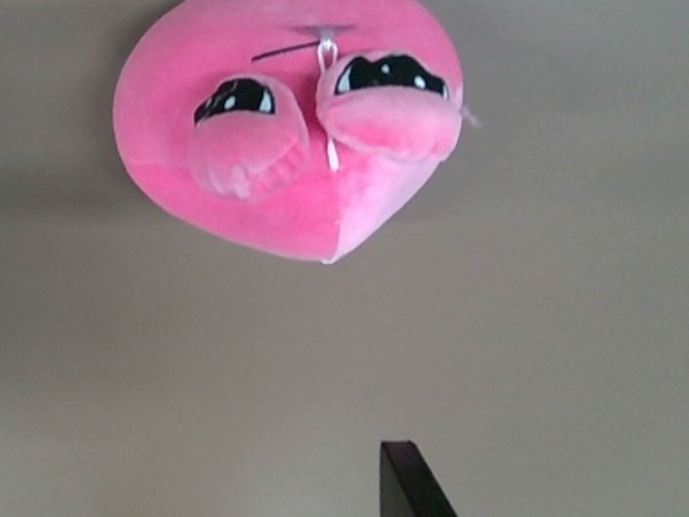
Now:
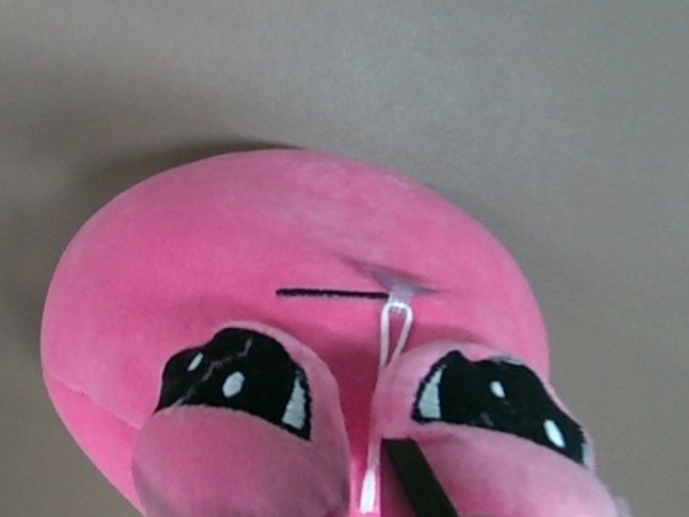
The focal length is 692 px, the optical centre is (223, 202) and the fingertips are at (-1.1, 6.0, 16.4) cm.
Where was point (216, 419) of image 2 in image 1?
[223, 118]
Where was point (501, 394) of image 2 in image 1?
[387, 71]
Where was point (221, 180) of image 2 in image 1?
[202, 5]
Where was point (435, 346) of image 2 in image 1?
[348, 58]
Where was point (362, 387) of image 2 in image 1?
[310, 93]
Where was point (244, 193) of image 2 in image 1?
[219, 7]
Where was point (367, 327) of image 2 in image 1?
[312, 63]
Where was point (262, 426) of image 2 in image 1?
[248, 114]
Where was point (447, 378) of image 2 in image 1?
[354, 70]
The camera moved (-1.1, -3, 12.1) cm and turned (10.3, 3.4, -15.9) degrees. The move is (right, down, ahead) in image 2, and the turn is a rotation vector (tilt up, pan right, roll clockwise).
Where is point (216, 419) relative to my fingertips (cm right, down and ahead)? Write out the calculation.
Same point in image 1: (223, 118)
Lens distortion: small
Corrected for the turn = (223, 118) rotated by (-10.3, -3.4, 15.9) degrees = (188, 239)
Shift in y = 239 - 419 = -180 px
Pixels from centre = 239 - 202 = 37 px
Depth = (focal length · move down - pixels from centre · move ahead) / shift = (692 · (-3) - 37 · 12.1) / (-180) = (-2076 - 447.7) / (-180) = -2523.7 / (-180) = 14.0 cm
Right of the camera = (x - centre x) · depth / focal length = (216 - 223) · 14.0 / 692 = -0.1 cm
Down from the camera = (y - centre y) · depth / focal length = (419 - 202) · 14.0 / 692 = 4.4 cm
Offset = (right, down, depth) - fingertips = (-0.1, 4.4, 14.0) - (-1.1, 6.0, 16.4) = (1.0, -1.6, -2.4) cm
If I closed now, would that point be between the fingertips? maybe
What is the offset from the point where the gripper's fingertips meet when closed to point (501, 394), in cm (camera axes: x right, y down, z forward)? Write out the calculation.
Same point in image 1: (387, 71)
Lens distortion: small
Corrected for the turn = (387, 71) rotated by (-10.3, -3.4, 15.9) degrees = (355, 239)
Shift in y = 239 - 394 = -155 px
Pixels from centre = 239 - 202 = 37 px
Depth = (focal length · move down - pixels from centre · move ahead) / shift = (692 · (-3) - 37 · 12.1) / (-155) = (-2076 - 447.7) / (-155) = -2523.7 / (-155) = 16.3 cm
Right of the camera = (x - centre x) · depth / focal length = (501 - 223) · 16.3 / 692 = 6.5 cm
Down from the camera = (y - centre y) · depth / focal length = (394 - 202) · 16.3 / 692 = 4.5 cm
Offset = (right, down, depth) - fingertips = (6.5, 4.5, 16.3) - (-1.1, 6.0, 16.4) = (7.6, -1.5, -0.1) cm
If I closed now, would that point be between the fingertips? no
